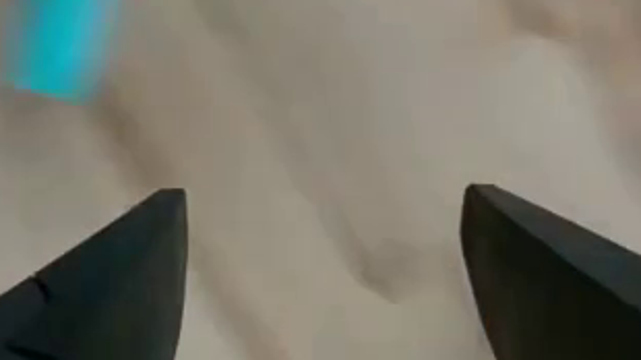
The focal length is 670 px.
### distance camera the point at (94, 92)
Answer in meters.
approx. 0.18 meters

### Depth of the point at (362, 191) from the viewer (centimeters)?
approx. 21 centimeters

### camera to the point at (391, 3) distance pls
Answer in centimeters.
approx. 19 centimeters

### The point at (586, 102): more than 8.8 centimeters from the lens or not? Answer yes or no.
yes

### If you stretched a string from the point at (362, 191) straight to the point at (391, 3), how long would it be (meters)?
approx. 0.06 meters

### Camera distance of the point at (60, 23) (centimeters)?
approx. 17 centimeters

